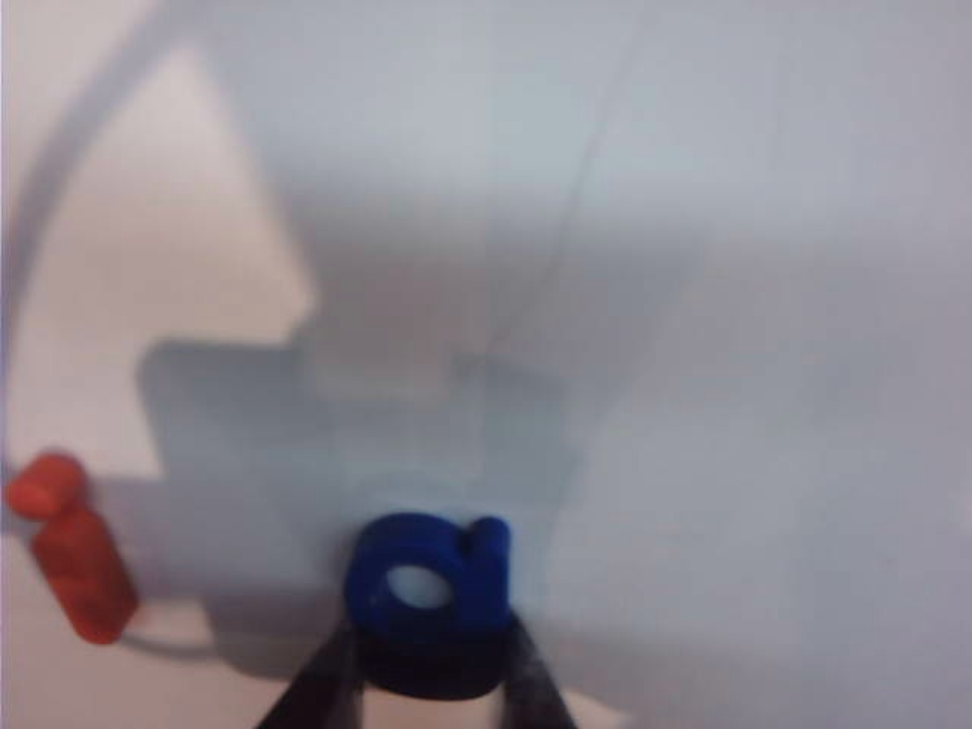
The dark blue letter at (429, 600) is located 0.004 metres from the end effector's fingertips.
